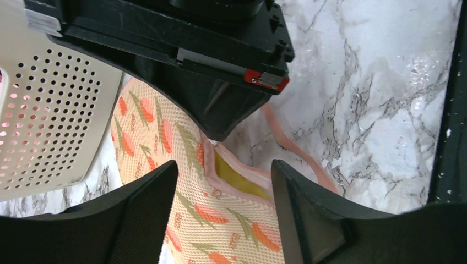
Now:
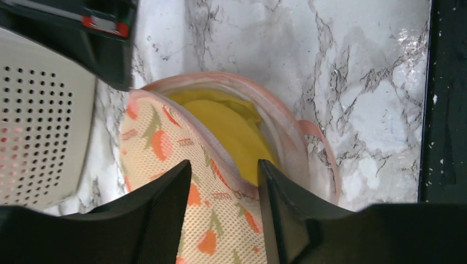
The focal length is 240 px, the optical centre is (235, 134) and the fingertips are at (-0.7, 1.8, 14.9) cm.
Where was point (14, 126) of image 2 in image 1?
[43, 105]
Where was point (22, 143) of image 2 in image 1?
[47, 123]
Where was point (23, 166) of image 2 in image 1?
[44, 145]
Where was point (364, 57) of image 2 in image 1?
[386, 86]
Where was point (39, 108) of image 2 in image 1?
[69, 91]
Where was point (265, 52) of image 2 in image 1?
[293, 69]
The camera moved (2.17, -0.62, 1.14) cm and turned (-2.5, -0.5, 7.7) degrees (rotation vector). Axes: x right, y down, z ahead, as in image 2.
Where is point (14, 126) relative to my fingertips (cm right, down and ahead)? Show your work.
In image 1: (43, 105)
Lens distortion: small
Without the rotation = (43, 105) rotated by (2.5, 0.5, -7.7) degrees = (43, 120)
Disparity in x = 43 - 14 = 29 px
Pixels from centre = 43 - 235 = -192 px
Depth = (focal length × move right - pixels from centre × move ahead) / disparity = (240 × 2.17 - (-192) × 1.14) / 29 = (520.8 - (-218.88)) / 29 = 739.68 / 29 = 25.5 cm
Right of the camera ≈ -23.9 cm
Down from the camera ≈ -0.9 cm
From the fingertips = (right, down, depth) - fingertips = (-23.9, -0.9, 25.5) - (-0.7, 1.8, 14.9) = (-23.2, -2.7, 10.6) cm
Between the fingers? no
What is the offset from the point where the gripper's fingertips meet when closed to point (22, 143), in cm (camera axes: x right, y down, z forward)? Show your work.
In image 1: (47, 123)
Lens distortion: small
Without the rotation = (47, 123) rotated by (2.5, 0.5, -7.7) degrees = (50, 138)
Disparity in x = 50 - 22 = 28 px
Pixels from centre = 50 - 235 = -185 px
Depth = (focal length × move right - pixels from centre × move ahead) / disparity = (240 × 2.17 - (-185) × 1.14) / 28 = (520.8 - (-210.9)) / 28 = 731.7 / 28 = 26.1 cm
Right of the camera ≈ -23.6 cm
Down from the camera ≈ 1.0 cm
From the fingertips = (right, down, depth) - fingertips = (-23.6, 1.0, 26.1) - (-0.7, 1.8, 14.9) = (-22.9, -0.8, 11.2) cm
Between the fingers? no
